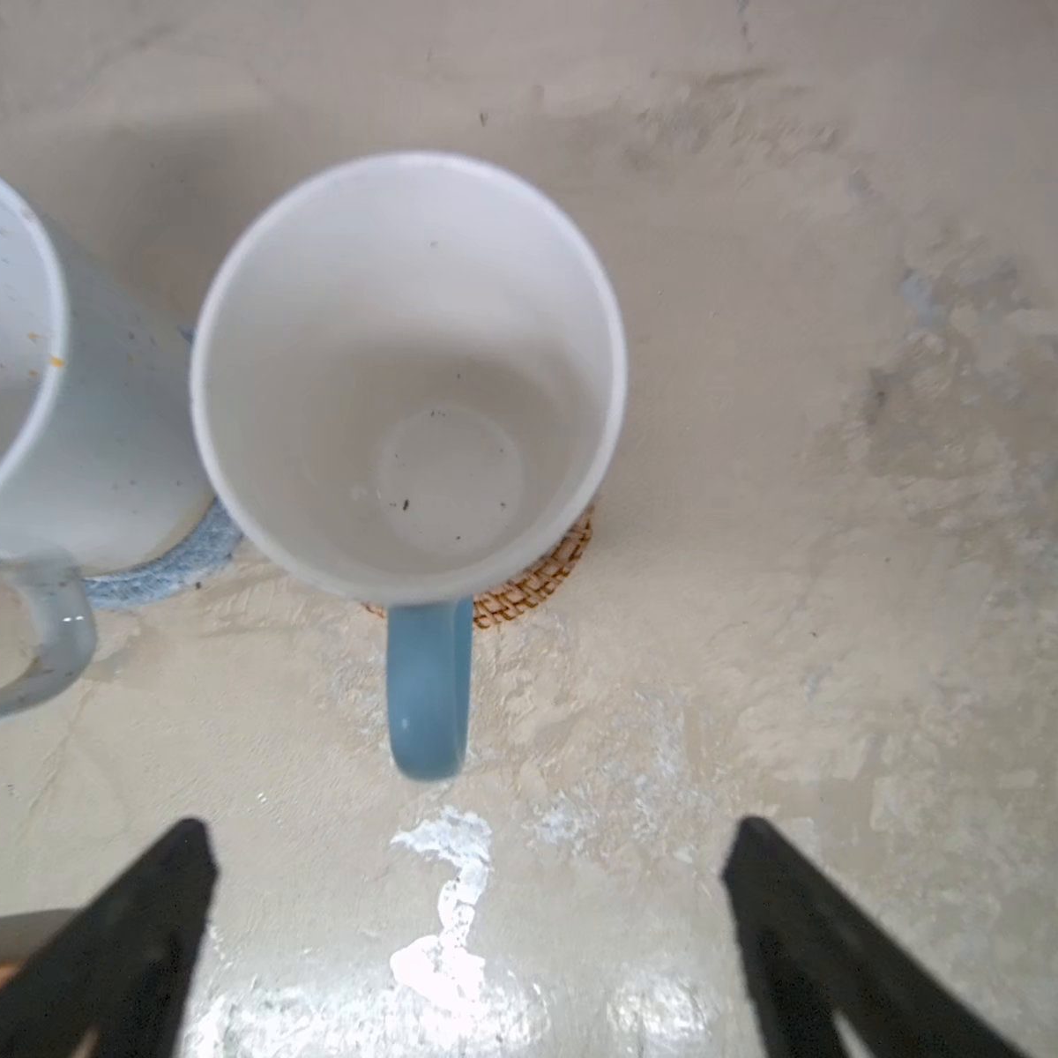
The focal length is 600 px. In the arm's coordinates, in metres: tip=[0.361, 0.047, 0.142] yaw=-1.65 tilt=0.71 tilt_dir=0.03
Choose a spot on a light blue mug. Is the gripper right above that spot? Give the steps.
Light blue mug: at (448, 295)
Going straight down, the gripper lands at: (495, 760)
Error right in the picture ≈ -0.007 m
Error up in the picture ≈ 0.117 m
Picture right, in the arm's axes = (cos(yaw), sin(yaw)) = (cos(-1.65), sin(-1.65)) = (-0.079, -0.997)
Picture up, in the arm's axes = (-sin(yaw), cos(yaw)) = (0.997, -0.079)
Move = error right · picture right + error up · picture up = -0.007 · (-0.079, -0.997) + 0.117 · (0.997, -0.079) = (0.117, -0.002) m
Goal = tip + move = (0.361, 0.047) + (0.117, -0.002) = (0.478, 0.045) m
Length of the move = √(0.117² + (-0.002)²) = 0.117 m
Lined up (within 0.02 m)? 0.117 ≥ 0.02, so no
